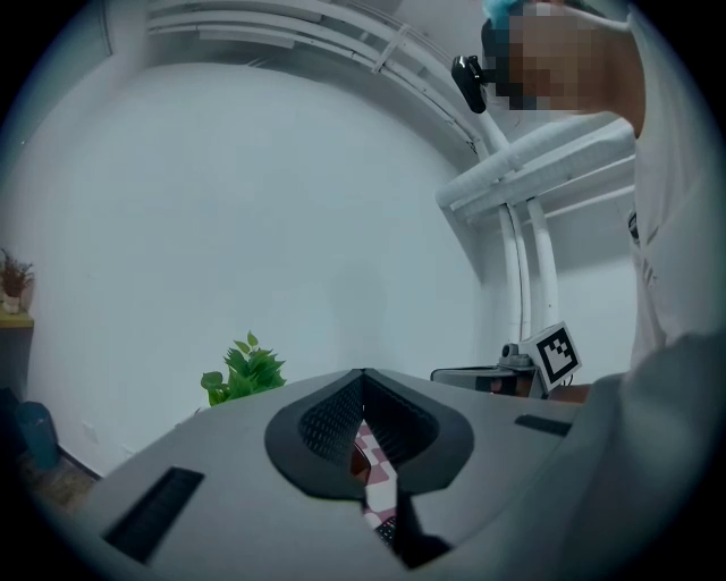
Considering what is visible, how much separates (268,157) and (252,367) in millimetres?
779

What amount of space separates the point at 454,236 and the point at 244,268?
1180 millimetres

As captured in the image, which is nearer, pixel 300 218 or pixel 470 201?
pixel 300 218

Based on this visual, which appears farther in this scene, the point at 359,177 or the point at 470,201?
the point at 470,201

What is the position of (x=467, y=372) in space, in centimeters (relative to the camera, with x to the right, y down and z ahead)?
(12.7, 10.1, 17.3)

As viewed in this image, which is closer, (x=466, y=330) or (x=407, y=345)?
(x=407, y=345)

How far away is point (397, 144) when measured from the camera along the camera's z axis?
927 millimetres

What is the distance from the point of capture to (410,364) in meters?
0.757

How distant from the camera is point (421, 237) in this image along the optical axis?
88.5 centimetres

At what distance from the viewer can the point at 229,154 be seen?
483 mm

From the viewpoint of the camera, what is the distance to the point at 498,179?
31.35 inches

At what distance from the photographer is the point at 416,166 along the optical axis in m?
0.976

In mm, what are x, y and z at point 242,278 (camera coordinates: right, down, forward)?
(-388, -32, 493)

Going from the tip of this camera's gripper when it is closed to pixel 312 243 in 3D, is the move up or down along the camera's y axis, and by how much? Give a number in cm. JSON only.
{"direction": "up", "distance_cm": 22.1}

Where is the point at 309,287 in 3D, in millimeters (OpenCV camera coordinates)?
(-185, -3, 591)

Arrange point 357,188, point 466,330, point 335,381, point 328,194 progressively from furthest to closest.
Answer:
point 466,330 → point 357,188 → point 328,194 → point 335,381

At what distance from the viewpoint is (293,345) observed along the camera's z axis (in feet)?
1.785

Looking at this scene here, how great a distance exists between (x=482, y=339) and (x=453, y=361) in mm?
367

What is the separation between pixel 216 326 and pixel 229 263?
0.672 feet

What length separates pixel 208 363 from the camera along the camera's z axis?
406mm

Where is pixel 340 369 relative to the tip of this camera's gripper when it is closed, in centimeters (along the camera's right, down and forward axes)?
(-8.6, 25.2, 49.8)

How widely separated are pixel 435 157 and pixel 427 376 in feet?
5.148

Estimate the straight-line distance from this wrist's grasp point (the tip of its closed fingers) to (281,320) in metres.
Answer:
0.510

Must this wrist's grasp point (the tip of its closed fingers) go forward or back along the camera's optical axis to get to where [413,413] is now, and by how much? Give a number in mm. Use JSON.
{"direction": "back", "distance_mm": 44}

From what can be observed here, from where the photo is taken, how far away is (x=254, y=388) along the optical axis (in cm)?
35.3

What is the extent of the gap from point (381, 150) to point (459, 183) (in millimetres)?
509

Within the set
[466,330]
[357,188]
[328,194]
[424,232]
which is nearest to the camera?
[328,194]
